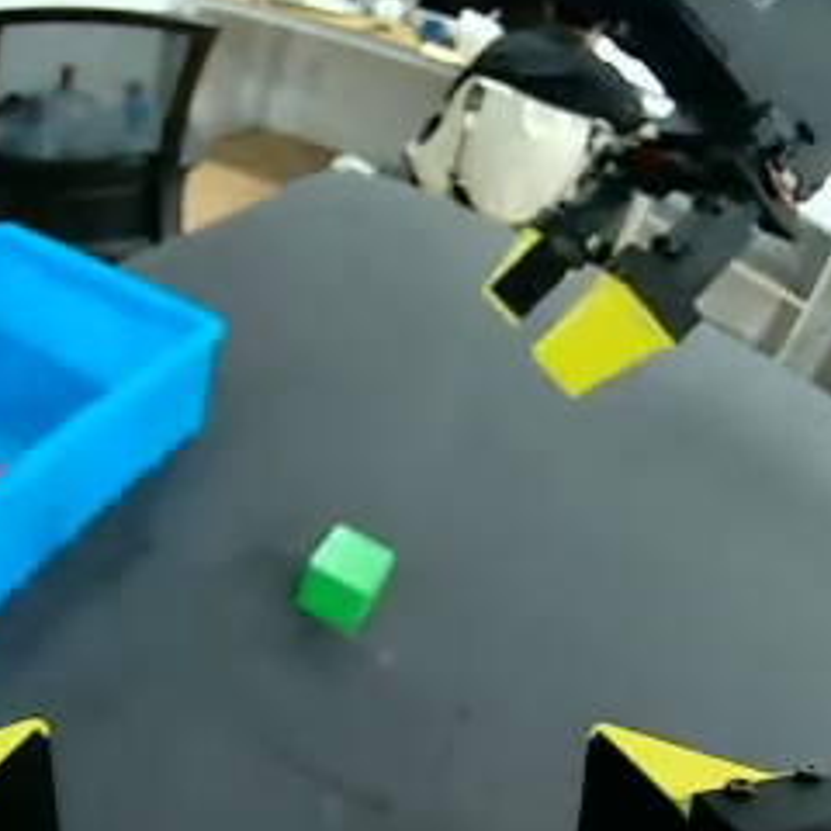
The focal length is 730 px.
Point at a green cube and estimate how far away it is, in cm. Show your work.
Pixel: (344, 579)
Edge pixels: (322, 621), (369, 536)
Size in the image = √((369 - 322)² + (621 - 536)²) = 97 px
Real size ≈ 4.4 cm
Distance from the camera = focal length × real size / size in the image = 730 × 4.4 / 97 = 33.1 cm
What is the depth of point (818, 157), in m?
0.189
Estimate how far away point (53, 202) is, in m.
1.137
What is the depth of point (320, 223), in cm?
67.9
